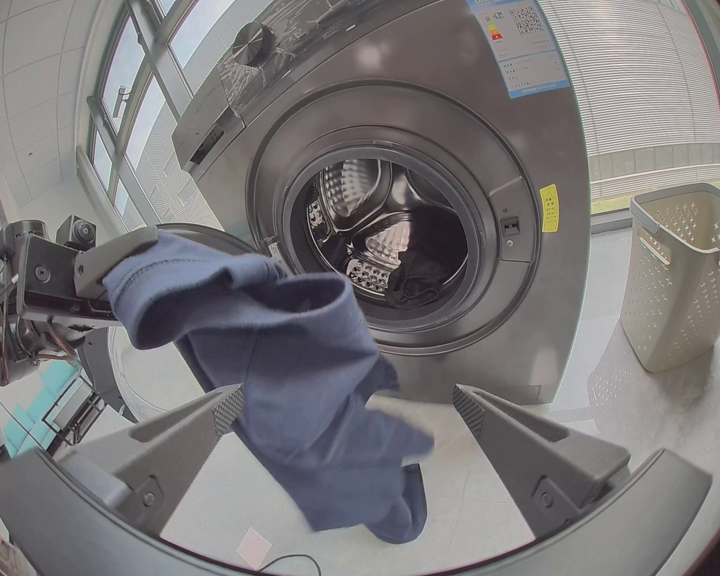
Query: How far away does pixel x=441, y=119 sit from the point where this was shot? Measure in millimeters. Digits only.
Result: 189
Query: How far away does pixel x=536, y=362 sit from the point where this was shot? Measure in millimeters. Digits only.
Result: 342
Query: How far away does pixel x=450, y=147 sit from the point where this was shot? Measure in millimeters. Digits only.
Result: 207
